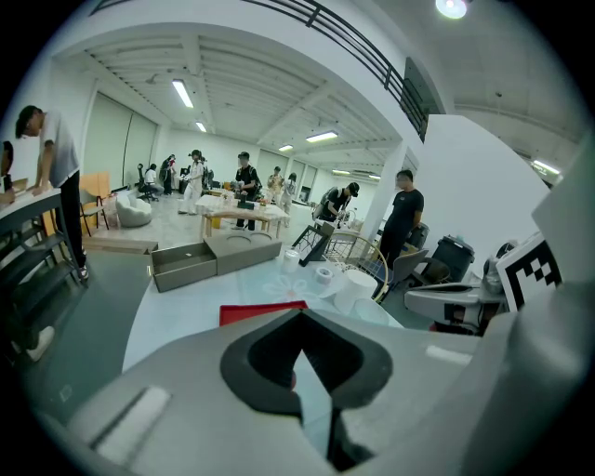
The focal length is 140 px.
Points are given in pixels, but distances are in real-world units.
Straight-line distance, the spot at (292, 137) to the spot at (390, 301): 4.76 m.
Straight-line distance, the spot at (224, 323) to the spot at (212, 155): 5.80 m.
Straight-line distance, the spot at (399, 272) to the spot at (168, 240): 2.99 m.
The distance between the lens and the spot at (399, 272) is 1.01 m.
